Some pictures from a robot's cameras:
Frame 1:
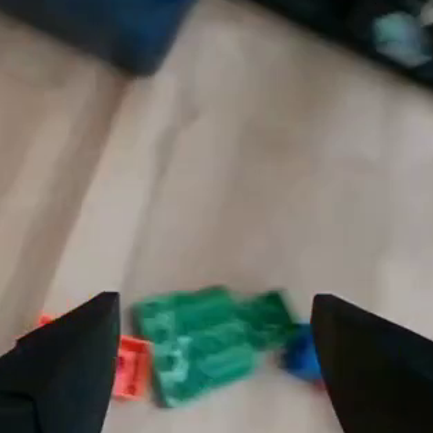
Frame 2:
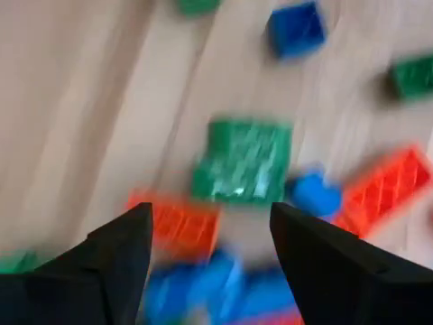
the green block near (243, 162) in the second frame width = 6.0 centimeters
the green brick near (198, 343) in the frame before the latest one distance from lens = 26.8 centimeters
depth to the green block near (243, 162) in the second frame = 19.7 centimeters
